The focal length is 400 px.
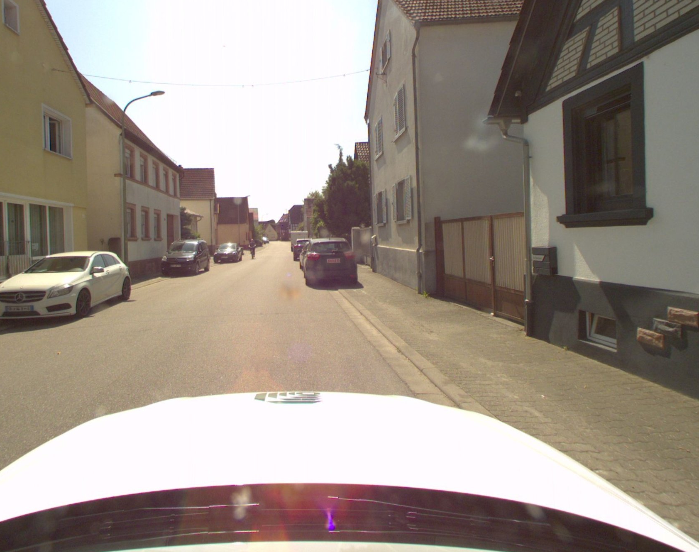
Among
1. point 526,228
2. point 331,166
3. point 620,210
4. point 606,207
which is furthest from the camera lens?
point 331,166

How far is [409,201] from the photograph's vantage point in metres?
11.4

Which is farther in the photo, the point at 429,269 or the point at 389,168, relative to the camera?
the point at 389,168

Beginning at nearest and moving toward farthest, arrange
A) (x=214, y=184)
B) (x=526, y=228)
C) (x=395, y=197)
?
(x=526, y=228)
(x=395, y=197)
(x=214, y=184)

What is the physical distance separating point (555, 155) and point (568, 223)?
950 millimetres

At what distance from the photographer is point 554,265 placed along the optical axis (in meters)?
5.88

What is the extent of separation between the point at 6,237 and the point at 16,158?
2.09m

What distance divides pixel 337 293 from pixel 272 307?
2.90m

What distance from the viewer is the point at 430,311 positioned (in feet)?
27.8

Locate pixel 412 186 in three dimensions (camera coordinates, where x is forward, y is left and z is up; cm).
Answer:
(1130, -165, 244)

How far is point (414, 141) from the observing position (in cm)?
1102

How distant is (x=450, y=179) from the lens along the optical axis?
33.7ft

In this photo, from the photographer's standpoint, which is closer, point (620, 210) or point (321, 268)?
point (620, 210)

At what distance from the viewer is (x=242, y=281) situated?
48.4 feet

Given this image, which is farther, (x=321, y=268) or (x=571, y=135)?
(x=321, y=268)

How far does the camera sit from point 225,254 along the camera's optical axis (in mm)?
29945

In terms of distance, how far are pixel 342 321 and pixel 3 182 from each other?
913 cm

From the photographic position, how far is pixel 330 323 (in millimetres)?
7500

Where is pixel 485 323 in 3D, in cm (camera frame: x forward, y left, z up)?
(743, -222, -77)

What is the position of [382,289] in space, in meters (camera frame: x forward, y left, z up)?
(11.91, -0.85, -0.37)

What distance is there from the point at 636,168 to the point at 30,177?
1290cm

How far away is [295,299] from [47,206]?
8377 millimetres

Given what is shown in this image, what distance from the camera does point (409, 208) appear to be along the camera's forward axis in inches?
456
